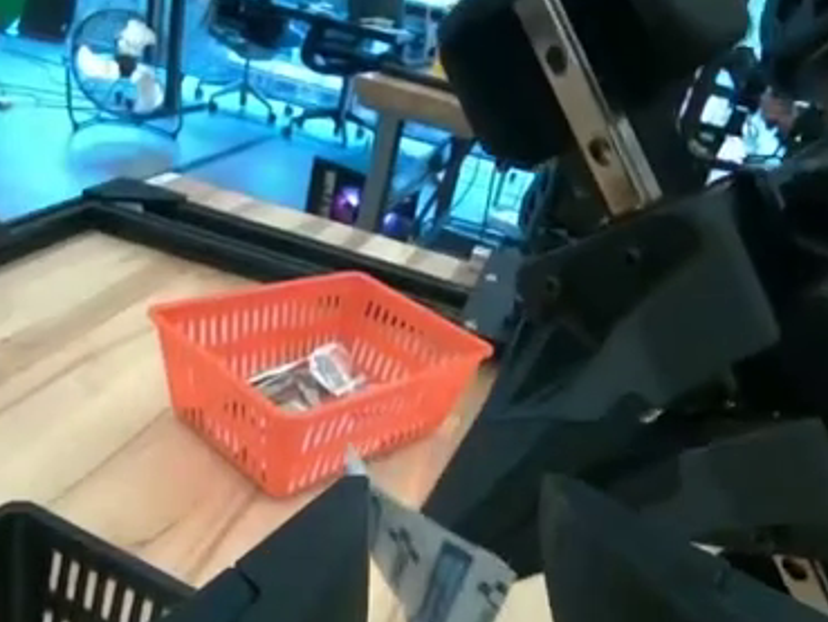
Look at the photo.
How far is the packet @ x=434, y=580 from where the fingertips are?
Approximately 1.9 centimeters.
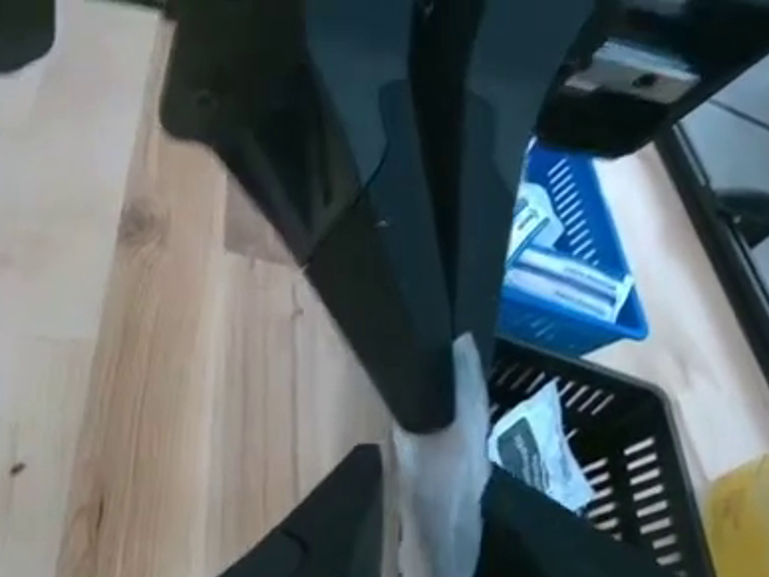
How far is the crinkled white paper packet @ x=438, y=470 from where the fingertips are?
Approximately 2.3 centimeters.
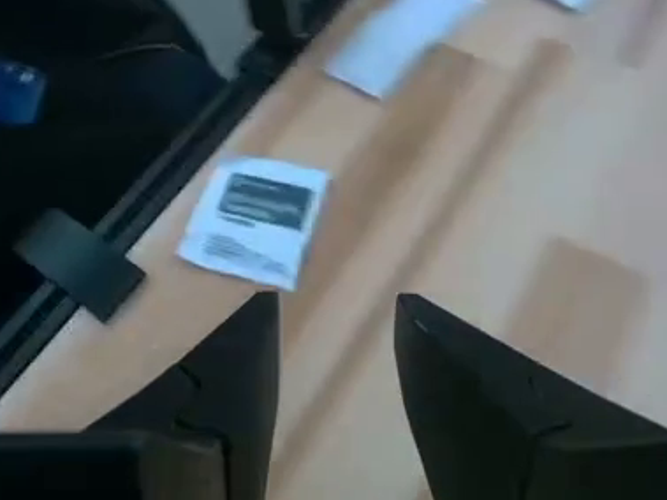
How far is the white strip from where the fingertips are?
Approximately 21.8 centimeters.
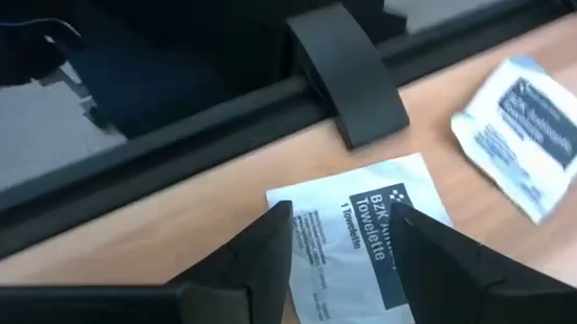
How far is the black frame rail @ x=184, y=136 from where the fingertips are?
Approximately 6.1 centimeters.
